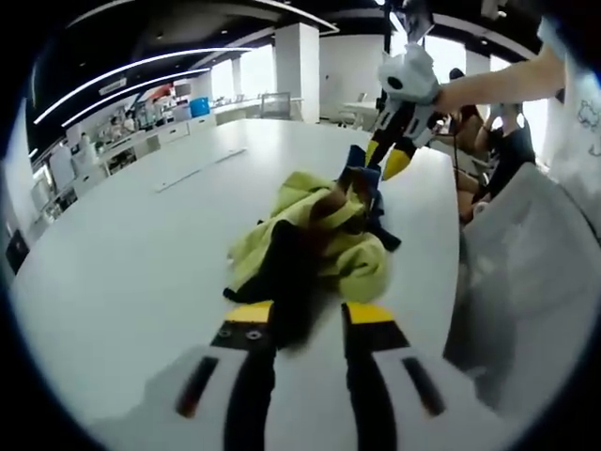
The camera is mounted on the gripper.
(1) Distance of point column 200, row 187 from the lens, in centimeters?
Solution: I'd estimate 37.4 centimeters.
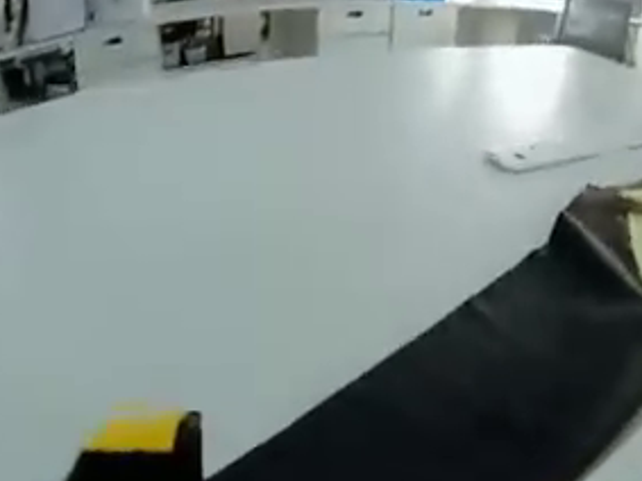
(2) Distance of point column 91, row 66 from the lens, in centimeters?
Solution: I'd estimate 189.9 centimeters.
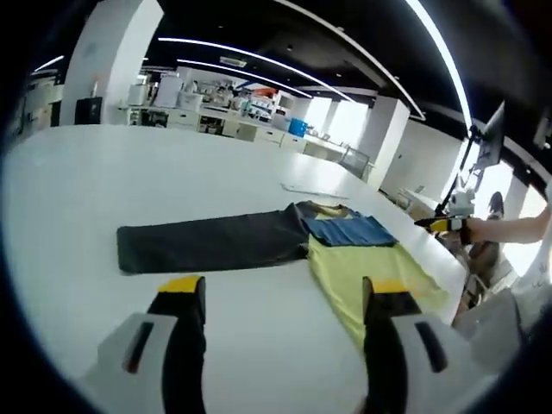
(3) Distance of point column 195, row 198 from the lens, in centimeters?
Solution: I'd estimate 36.0 centimeters.
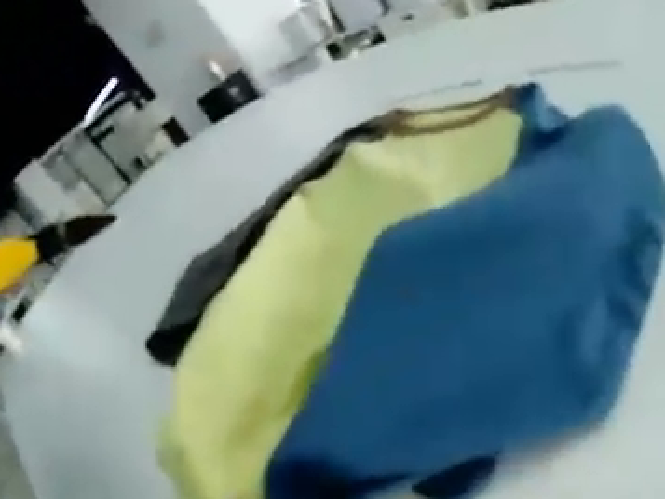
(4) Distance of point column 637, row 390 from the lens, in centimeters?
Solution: I'd estimate 10.1 centimeters.
